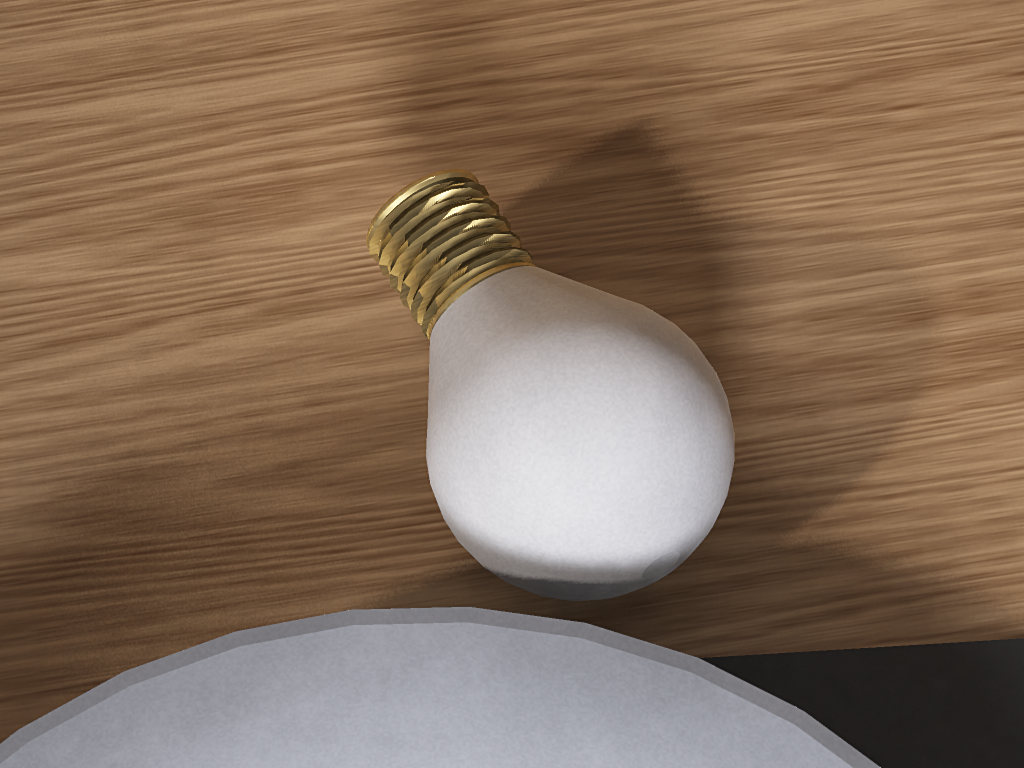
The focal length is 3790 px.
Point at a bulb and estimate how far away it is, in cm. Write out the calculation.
Pixel: (552, 404)
Edges: (428, 410), (691, 340)
Apparent size = √((691 - 428)² + (410 - 340)²) = 272 px
Real size ≈ 5.0 cm
Depth = focal length · real size / apparent size = 3790 · 5.0 / 272 = 69.7 cm
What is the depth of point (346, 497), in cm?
73.5
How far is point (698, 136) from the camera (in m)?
0.767
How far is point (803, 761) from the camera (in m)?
0.661
